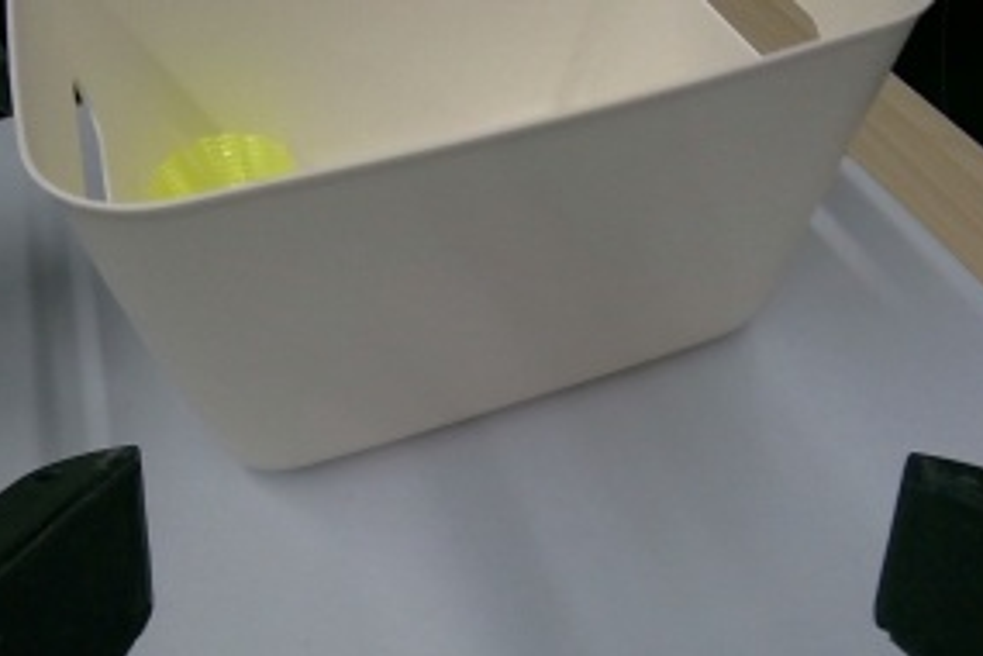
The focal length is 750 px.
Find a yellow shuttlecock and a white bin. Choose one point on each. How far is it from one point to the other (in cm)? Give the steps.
Yellow shuttlecock: at (225, 160), depth ≈ 31.5 cm
White bin: at (532, 222), depth ≈ 21.0 cm
Gap across the image ≈ 12.8 cm
Depth gap = 31.5 − 21.0 = 10.5 cm
Total distance = √(gap across the image² + depth gap²) = √(12.8² + 10.5²) = 16.6 cm
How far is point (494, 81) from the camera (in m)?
0.382
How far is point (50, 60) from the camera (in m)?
0.236
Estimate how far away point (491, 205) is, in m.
0.198
